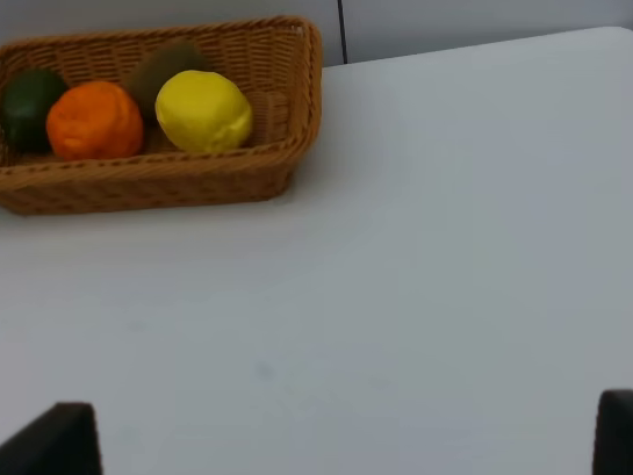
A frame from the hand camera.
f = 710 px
What's the distance to the point at (149, 141) from the camera position?

approx. 61.8 centimeters

Who's farther from the camera here, the point at (407, 9) or the point at (533, 389)?

the point at (407, 9)

Of the point at (153, 273) and the point at (565, 364), which lies nearer to the camera?

the point at (565, 364)

How far away does the point at (461, 331) sit from the point where this was shot?

approx. 45.9 centimeters

